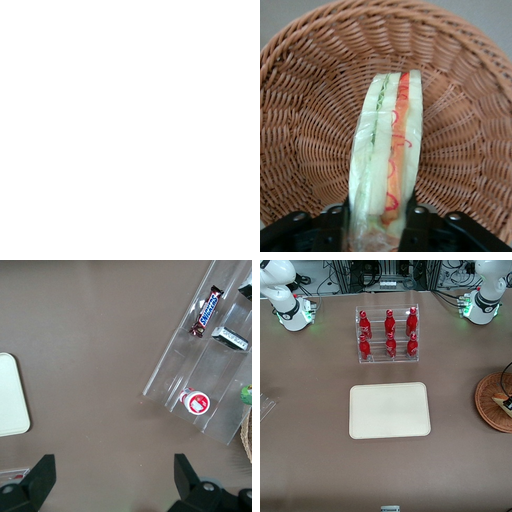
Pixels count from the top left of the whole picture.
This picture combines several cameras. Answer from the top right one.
What's the camera's distance to the basket near [299, 131], in cm?
Answer:
25.1
Of the two, the point at [293, 243] and the sandwich near [387, 163], which one is farther back?
Answer:
sandwich near [387, 163]
Estimate how far from the lens the point at [390, 46] is. In cm, please.
Answer:
19.8
what depth is the point at [453, 187] at
In cm, please.
Answer:
22.4
